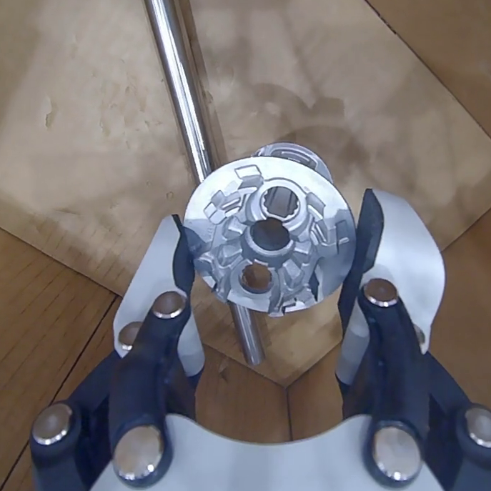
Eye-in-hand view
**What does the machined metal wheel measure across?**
roughly 49mm

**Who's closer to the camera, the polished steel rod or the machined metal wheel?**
the machined metal wheel

